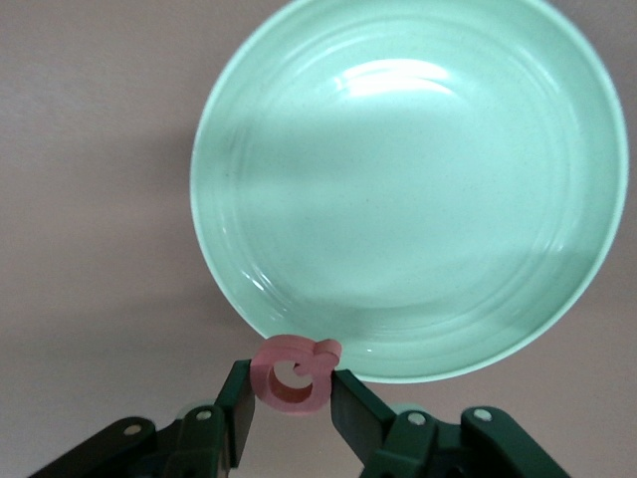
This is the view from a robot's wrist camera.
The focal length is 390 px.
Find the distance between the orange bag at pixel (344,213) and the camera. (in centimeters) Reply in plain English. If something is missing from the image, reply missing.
missing
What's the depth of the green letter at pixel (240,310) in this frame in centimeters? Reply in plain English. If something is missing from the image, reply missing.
missing
